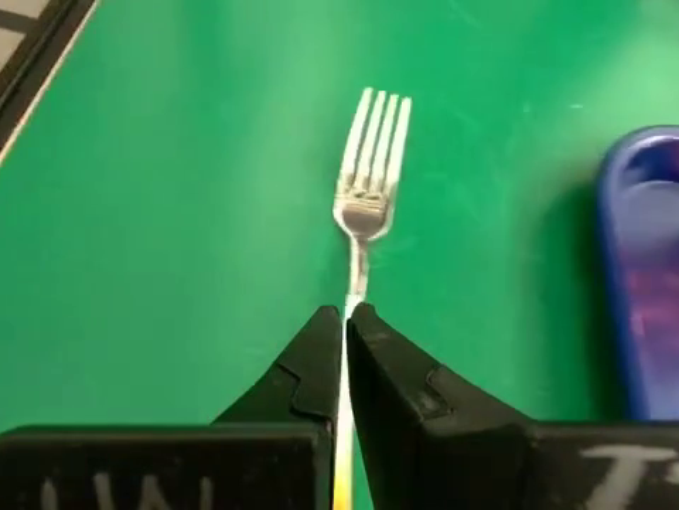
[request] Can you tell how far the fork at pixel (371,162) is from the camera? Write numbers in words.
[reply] Two hundred five millimetres
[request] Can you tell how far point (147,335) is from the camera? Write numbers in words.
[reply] One hundred fifty-five millimetres
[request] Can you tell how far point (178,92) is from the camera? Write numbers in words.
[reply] Two hundred three millimetres
